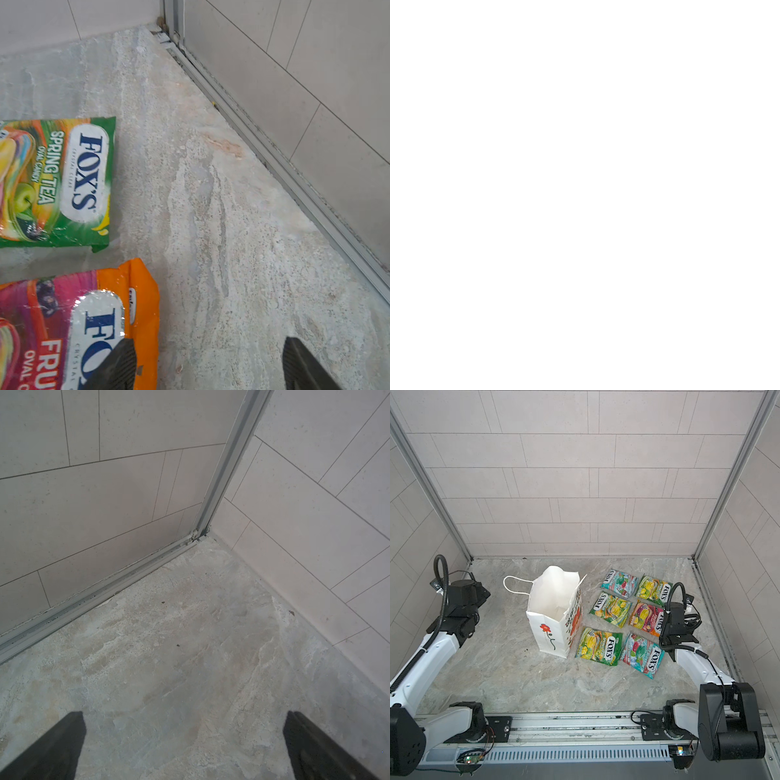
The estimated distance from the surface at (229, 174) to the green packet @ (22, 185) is 19.0 cm.
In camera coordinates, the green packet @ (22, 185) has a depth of 21.5 cm.
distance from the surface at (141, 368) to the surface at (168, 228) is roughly 10.8 cm
